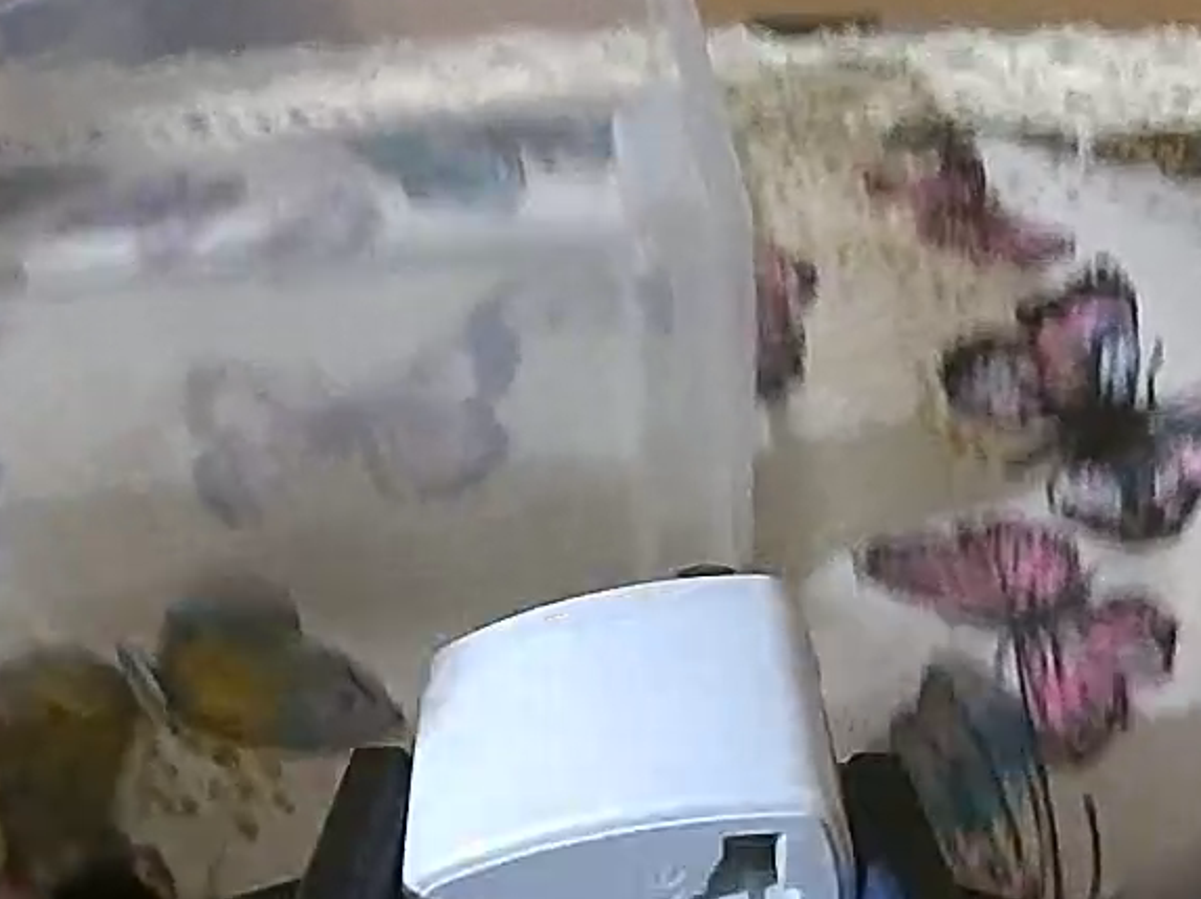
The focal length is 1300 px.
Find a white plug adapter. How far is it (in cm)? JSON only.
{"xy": [623, 776], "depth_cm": 9.9}
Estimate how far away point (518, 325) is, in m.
0.18
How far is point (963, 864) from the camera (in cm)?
17.6
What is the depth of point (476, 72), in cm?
36.6
